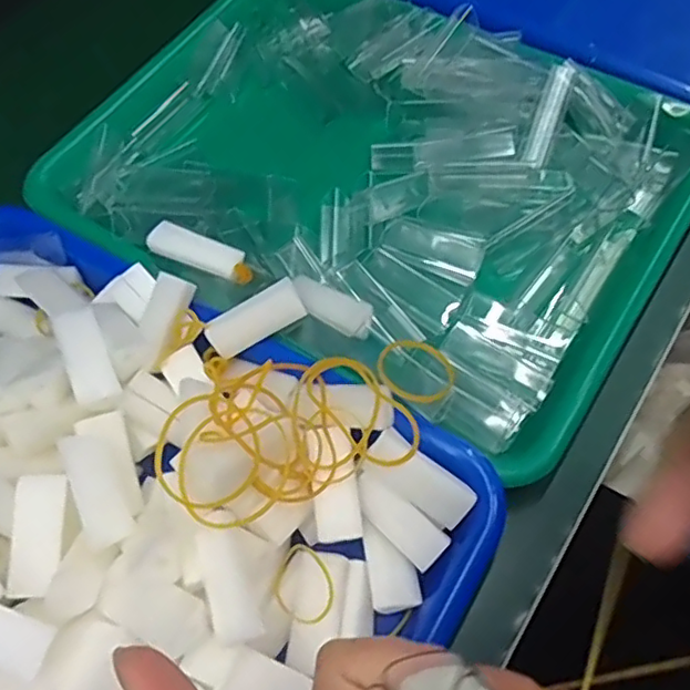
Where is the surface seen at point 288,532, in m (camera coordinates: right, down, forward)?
(-0.024, 0.081, 0.285)

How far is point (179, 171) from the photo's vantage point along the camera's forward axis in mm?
391

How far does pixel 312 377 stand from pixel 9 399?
12.5 centimetres

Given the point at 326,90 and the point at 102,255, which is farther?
the point at 326,90

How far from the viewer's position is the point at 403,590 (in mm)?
266

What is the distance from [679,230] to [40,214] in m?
0.349

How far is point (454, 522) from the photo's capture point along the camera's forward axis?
0.868 feet

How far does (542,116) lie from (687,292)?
0.406 feet

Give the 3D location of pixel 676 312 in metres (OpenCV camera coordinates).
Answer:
(0.171, -0.017, 0.334)

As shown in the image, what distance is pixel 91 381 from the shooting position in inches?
11.14

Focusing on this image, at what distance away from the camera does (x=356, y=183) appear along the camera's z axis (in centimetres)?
37.8

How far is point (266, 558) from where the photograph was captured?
0.855 feet

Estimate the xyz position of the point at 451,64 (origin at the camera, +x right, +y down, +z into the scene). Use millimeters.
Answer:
(61, -160, 371)

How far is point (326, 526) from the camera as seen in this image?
0.263 m

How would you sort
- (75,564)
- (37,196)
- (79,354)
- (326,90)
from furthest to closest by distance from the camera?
(326,90), (37,196), (79,354), (75,564)

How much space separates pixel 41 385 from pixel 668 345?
11.70 inches

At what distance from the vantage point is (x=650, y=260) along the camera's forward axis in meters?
0.343

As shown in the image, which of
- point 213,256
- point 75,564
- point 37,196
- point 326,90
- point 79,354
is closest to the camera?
point 75,564

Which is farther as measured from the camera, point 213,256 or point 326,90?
point 326,90

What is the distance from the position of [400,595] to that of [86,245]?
239 mm

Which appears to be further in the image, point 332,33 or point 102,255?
point 332,33

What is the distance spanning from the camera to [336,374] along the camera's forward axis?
296 mm

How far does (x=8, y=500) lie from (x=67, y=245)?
15.0 cm
